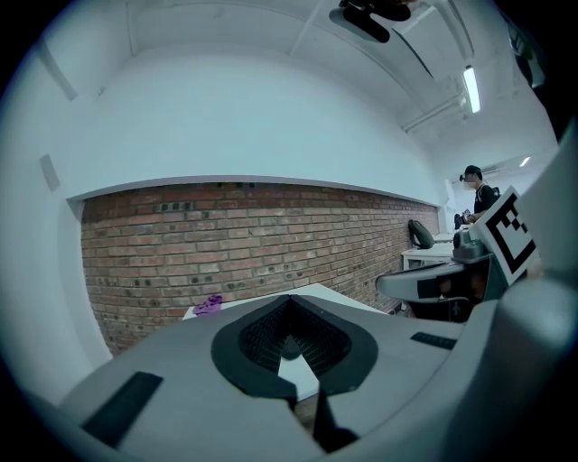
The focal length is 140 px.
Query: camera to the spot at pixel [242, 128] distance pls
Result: 660 mm.
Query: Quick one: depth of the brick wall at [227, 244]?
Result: 723 mm.
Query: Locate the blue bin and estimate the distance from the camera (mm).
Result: Blue bin not found.
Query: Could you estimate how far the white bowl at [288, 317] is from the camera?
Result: Not in frame.
